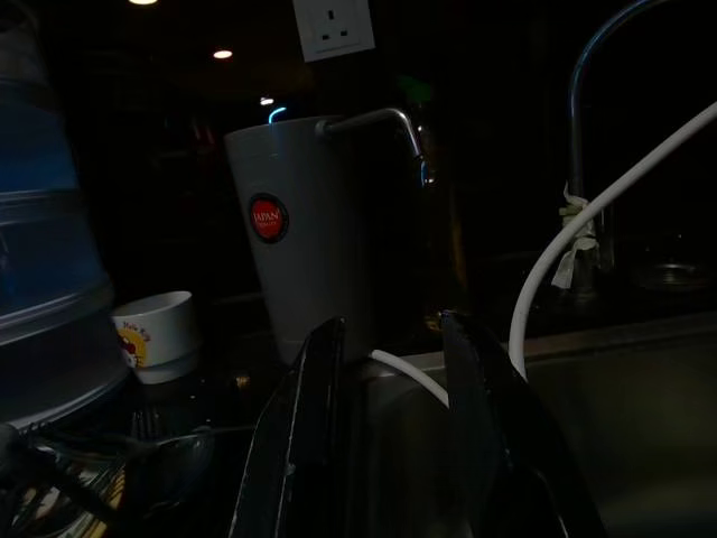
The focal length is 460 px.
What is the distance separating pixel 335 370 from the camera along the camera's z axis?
0.271 feet

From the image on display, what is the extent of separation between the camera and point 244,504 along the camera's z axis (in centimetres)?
6.2

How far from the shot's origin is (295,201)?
0.413 metres

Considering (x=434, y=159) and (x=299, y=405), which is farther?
(x=434, y=159)

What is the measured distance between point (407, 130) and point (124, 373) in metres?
0.386

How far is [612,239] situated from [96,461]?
477 mm

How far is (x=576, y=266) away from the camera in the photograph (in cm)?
48.8

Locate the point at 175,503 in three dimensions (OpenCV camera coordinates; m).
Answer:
(-0.112, 0.147, 0.274)

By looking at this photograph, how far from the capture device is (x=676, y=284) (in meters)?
0.502

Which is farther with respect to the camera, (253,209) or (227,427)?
(253,209)

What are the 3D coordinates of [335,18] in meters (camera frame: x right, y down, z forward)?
(-0.028, -0.265, 0.502)

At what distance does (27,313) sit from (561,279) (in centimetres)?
51.8

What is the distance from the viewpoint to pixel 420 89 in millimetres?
472

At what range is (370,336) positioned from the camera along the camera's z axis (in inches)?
18.62

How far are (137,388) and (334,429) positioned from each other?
477mm

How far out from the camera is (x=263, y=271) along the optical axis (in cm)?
45.1

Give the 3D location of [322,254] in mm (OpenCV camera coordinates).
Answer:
(-36, -5, 428)

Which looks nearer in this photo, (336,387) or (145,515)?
(336,387)

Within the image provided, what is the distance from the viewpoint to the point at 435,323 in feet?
1.694

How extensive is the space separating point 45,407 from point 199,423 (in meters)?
0.166

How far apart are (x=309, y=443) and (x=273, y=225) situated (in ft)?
1.202

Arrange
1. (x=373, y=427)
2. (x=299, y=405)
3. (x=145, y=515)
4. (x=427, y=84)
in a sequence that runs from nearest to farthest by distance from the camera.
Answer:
(x=299, y=405), (x=145, y=515), (x=373, y=427), (x=427, y=84)

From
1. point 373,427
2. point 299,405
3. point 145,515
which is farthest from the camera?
point 373,427
